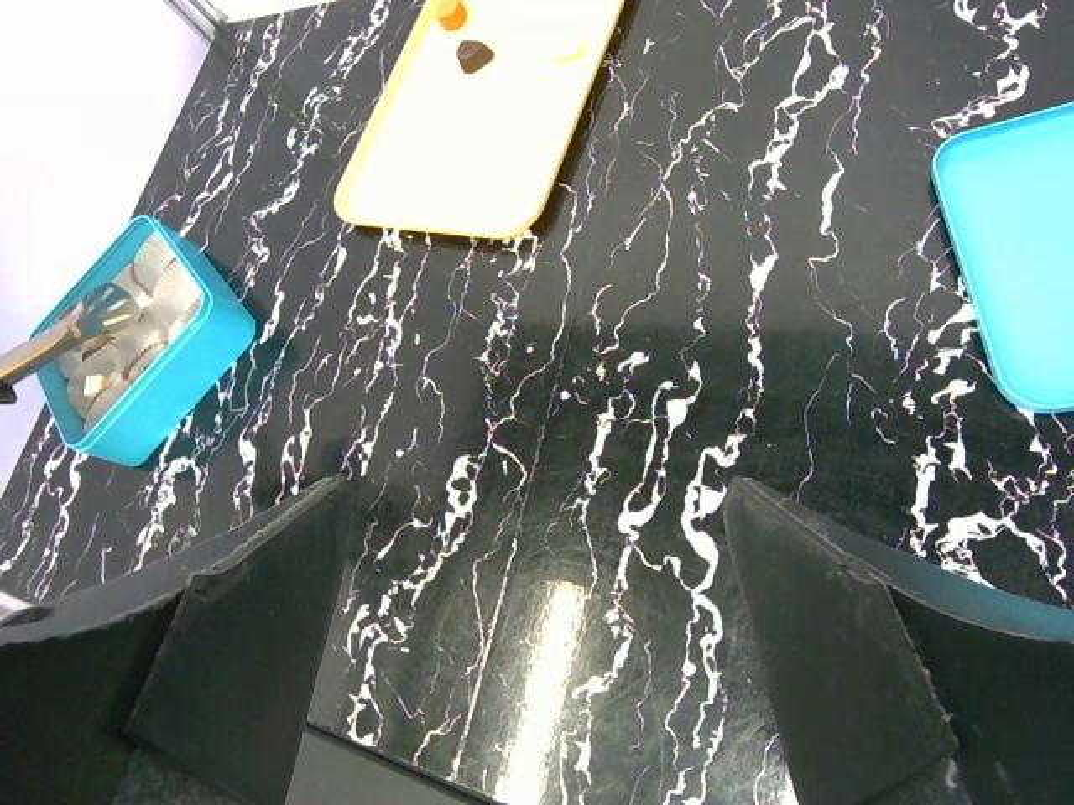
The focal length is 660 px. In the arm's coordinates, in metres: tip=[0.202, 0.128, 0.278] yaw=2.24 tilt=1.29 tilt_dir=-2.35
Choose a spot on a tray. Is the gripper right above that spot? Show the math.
Tray: pixel (1001, 175)
Where the gripper would land: (723, 609)
Error right in the picture: about 0.194 m
Error up in the picture: about 0.245 m
Picture right, in the arm's axes = (cos(yaw), sin(yaw)) = (cos(2.24), sin(2.24)) = (-0.620, 0.784)
Picture up, in the arm's axes = (-sin(yaw), cos(yaw)) = (-0.784, -0.620)
Move = error right * picture right + error up * picture up = 0.194 * (-0.620, 0.784) + 0.245 * (-0.784, -0.620) = (-0.312, 0.000) m
New position = tip + move = (0.202, 0.128) + (-0.312, 0.000) = (-0.110, 0.128) m
Distance to move = sqrt((-0.312)^2 + 0.000^2) = 0.312 m
Lined up (within 0.02 m)? 0.312 >= 0.02, so no
